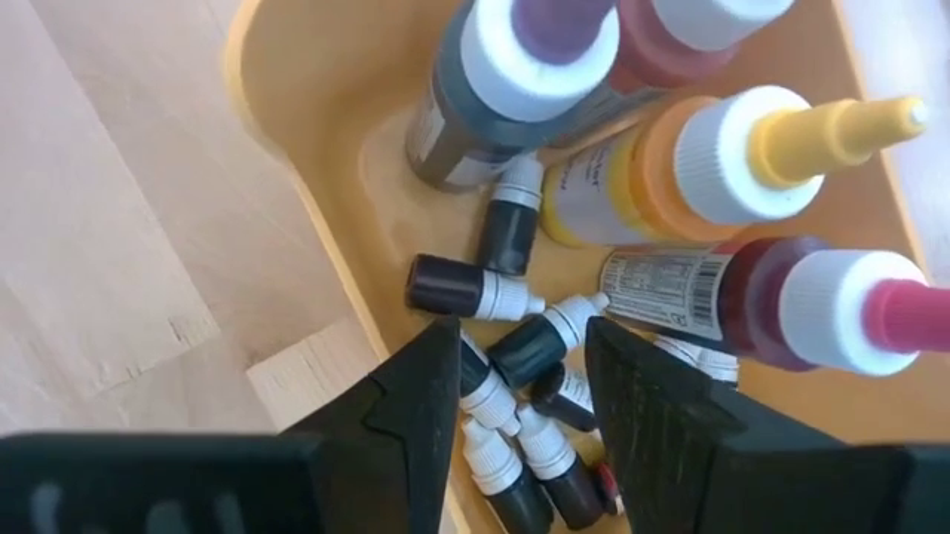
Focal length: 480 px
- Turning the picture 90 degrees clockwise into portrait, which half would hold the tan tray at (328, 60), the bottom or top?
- Top
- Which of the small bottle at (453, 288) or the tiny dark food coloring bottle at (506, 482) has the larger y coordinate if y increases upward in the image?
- The small bottle
